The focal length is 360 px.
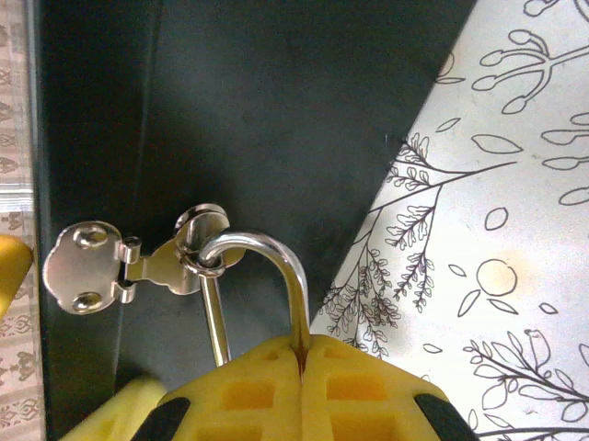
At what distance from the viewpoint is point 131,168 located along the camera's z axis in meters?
0.062

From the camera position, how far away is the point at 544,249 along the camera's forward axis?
2.97 inches

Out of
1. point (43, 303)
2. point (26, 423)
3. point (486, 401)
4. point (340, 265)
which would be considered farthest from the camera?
point (26, 423)

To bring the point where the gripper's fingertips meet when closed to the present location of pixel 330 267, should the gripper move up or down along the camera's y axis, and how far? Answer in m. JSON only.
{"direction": "up", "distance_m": 0.020}

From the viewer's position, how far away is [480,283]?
3.40 inches

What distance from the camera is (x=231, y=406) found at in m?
0.070

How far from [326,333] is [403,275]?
0.141 feet

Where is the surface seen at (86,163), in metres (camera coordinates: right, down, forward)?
(-0.034, -0.009, 0.057)

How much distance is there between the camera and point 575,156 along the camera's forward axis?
0.070m

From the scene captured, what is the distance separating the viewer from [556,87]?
72 mm

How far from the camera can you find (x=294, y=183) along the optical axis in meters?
0.088

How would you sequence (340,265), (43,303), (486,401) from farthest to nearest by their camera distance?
1. (340,265)
2. (486,401)
3. (43,303)

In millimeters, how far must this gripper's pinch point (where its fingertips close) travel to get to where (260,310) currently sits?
21

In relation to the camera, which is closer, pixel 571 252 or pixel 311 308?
pixel 571 252

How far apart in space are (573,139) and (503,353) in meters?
0.049

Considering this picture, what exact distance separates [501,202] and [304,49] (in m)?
0.055

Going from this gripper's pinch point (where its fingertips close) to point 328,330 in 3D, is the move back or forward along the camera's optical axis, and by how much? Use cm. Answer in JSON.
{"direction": "forward", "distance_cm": 3.8}

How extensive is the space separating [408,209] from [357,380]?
50 millimetres

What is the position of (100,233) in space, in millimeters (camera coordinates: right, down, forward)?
(-35, 2, 64)

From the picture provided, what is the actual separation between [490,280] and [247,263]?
0.197 ft

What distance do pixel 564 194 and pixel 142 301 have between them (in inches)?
3.63

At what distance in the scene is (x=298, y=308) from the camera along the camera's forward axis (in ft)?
0.258

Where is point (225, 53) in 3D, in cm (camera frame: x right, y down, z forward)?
(-1.2, -2.8, 5.9)

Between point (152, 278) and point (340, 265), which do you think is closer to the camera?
point (152, 278)

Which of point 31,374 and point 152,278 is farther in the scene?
point 31,374

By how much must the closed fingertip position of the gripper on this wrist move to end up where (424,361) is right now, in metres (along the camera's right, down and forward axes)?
(0.035, 0.004, 0.007)

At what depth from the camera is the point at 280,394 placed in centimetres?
6.5
